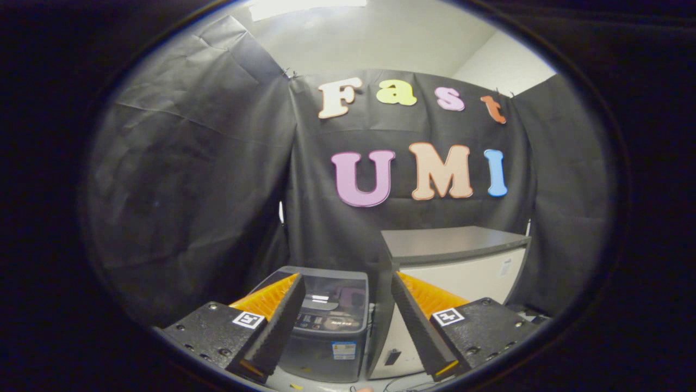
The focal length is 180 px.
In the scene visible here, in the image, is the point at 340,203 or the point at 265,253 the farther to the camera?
the point at 340,203

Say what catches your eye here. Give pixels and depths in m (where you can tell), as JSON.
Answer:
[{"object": "pale floor", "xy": [327, 384]}, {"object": "white cabinet", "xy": [462, 273], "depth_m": 0.268}, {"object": "dark washing machine", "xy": [327, 326], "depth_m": 0.351}]

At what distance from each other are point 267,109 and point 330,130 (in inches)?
13.25

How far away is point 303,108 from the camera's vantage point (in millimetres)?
840

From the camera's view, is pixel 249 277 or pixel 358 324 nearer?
pixel 358 324

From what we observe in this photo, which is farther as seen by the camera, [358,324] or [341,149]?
[341,149]

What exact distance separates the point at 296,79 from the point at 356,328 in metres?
1.445

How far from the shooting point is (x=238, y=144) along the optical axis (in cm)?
49.6

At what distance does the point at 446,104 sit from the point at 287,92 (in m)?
0.905

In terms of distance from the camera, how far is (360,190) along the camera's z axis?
0.786 m

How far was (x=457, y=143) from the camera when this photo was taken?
0.723 metres

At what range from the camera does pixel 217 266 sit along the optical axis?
38.1 centimetres

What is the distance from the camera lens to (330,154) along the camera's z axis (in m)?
0.811

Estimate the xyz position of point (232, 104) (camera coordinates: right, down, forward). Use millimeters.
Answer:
(-434, -409, 432)

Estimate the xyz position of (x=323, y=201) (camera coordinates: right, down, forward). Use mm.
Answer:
(-135, -8, 805)

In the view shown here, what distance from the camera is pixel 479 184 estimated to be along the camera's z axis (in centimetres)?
70.7

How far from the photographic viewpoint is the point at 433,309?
79 millimetres

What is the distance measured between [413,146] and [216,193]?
0.803 metres
